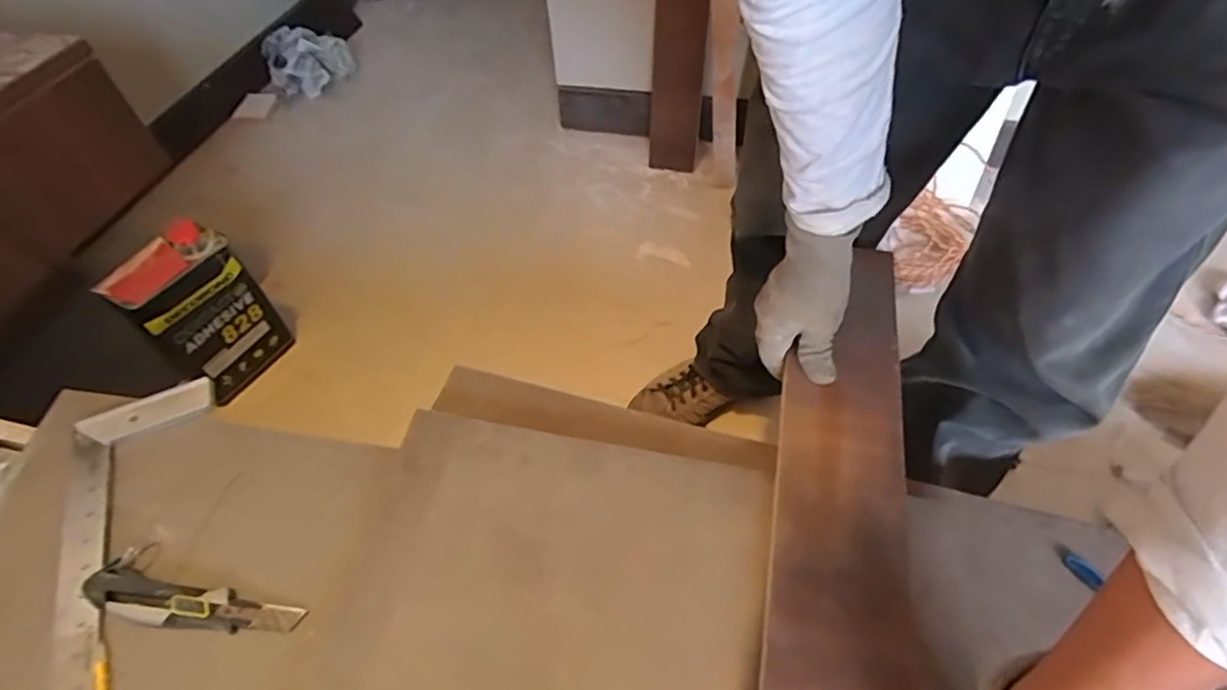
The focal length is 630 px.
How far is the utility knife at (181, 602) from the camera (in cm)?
52.4
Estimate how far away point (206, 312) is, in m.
0.986
